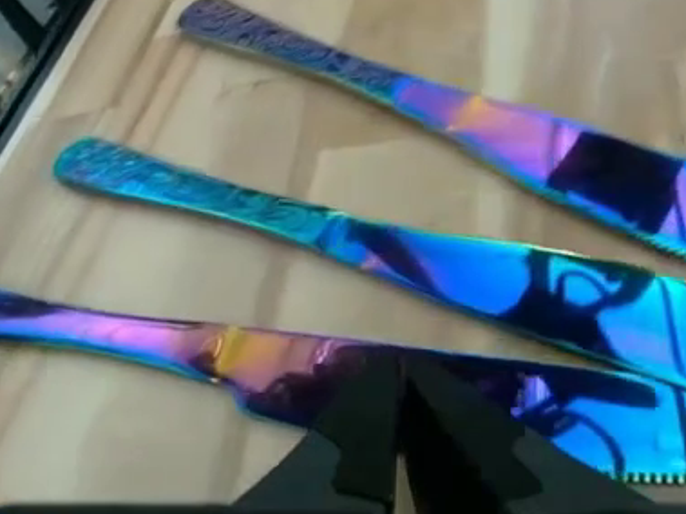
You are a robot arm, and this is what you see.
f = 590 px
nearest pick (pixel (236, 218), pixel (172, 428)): Pixel (172, 428).
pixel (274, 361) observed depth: 12.4 cm.
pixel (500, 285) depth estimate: 11.4 cm.
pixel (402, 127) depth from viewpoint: 15.4 cm.
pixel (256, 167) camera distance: 16.5 cm.
